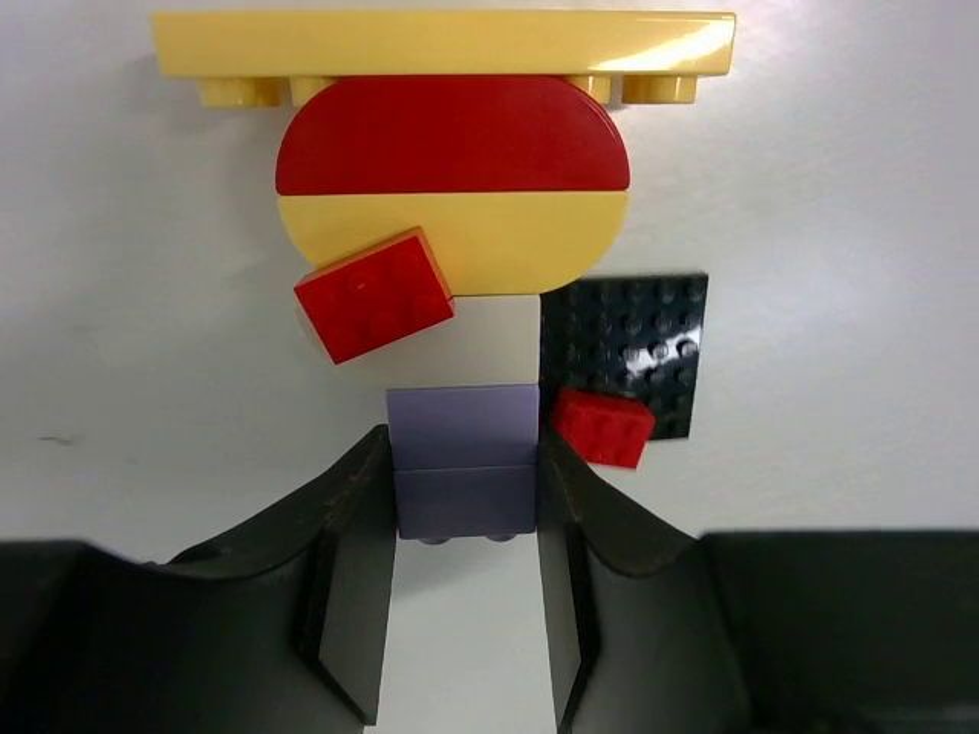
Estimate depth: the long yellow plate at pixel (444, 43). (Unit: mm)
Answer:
Somewhere near 97 millimetres.
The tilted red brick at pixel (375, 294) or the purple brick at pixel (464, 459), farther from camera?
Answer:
The purple brick, it's more distant.
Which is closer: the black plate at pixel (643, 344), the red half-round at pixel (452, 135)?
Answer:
The closer one is the red half-round.
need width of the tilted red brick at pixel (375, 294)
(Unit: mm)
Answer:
It's about 16 millimetres across.
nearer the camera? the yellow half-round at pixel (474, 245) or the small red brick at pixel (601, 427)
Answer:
The yellow half-round.
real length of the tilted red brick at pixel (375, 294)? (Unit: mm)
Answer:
It's 24 millimetres long.
